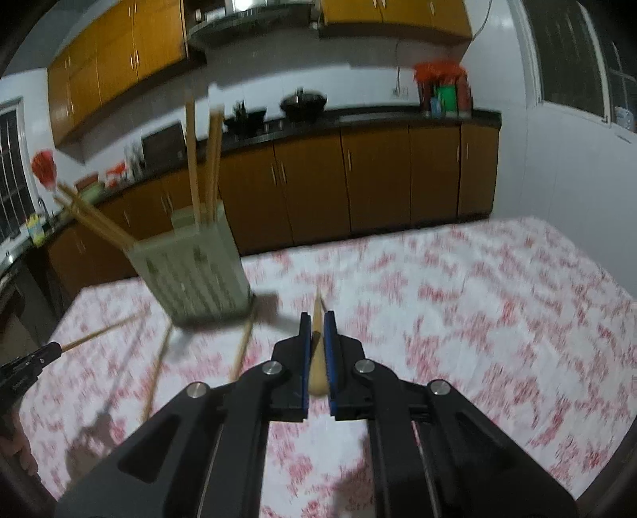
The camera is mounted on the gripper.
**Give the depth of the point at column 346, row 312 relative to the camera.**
Approx. 297 millimeters.

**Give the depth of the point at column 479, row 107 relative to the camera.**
Approx. 1290 millimeters.

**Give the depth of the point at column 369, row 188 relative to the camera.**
Approx. 1403 millimeters.

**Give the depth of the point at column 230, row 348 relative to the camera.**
Approx. 271 millimeters.

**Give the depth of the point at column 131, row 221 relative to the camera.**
Approx. 1356 millimeters.

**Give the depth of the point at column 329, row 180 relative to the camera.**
Approx. 1363 millimeters.

